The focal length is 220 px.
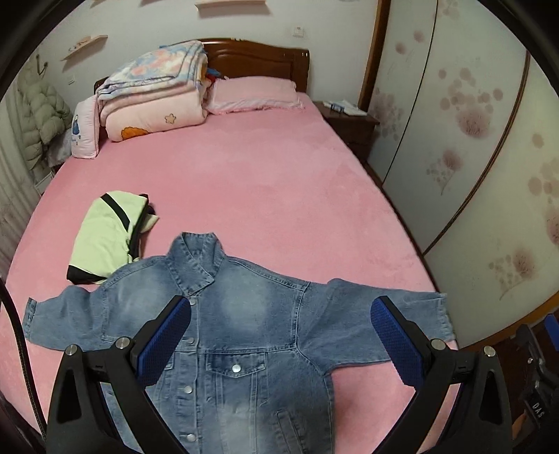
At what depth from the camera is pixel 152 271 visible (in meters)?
0.482

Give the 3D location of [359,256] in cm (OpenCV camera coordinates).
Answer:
(22.5, 5.3, 56.8)

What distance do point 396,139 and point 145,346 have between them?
6.054 ft

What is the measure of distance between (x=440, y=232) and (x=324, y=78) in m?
1.521

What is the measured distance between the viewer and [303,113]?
121.5 cm

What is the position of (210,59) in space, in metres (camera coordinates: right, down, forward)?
(-0.497, -1.300, 1.125)

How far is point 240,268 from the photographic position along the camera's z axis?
1.699ft

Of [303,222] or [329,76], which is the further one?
[329,76]

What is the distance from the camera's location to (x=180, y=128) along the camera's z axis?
1027mm

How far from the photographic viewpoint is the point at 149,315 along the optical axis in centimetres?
42.0

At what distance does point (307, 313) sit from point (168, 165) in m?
0.784

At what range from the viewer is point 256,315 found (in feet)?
1.486

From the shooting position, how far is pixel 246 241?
58.1 centimetres

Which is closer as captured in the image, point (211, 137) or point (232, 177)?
point (232, 177)

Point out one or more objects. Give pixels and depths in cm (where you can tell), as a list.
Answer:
- pink pillow (254,93): 118.7 cm
- pink bed (279,182): 75.4 cm
- dark wooden nightstand (353,124): 143.8 cm
- flower-patterned sliding wardrobe doors (471,139)
- wooden headboard (258,58): 119.3 cm
- denim jacket (244,314): 45.2 cm

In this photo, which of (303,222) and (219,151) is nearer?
(303,222)

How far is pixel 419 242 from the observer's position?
129.4 cm

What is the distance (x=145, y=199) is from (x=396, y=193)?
5.437ft
